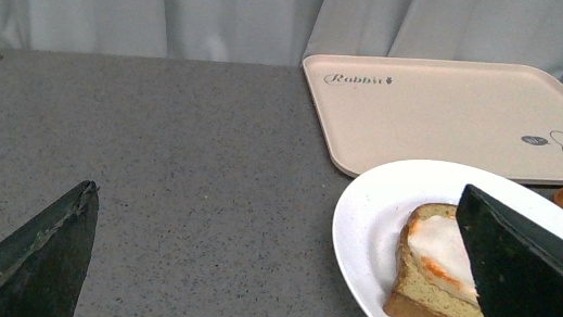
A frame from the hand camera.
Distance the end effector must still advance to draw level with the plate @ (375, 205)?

about 21.4 cm

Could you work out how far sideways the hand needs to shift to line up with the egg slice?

right by 14.8 cm

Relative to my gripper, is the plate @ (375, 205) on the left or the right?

right

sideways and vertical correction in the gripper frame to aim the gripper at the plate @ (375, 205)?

right by 11.6 cm, down by 19.3 cm

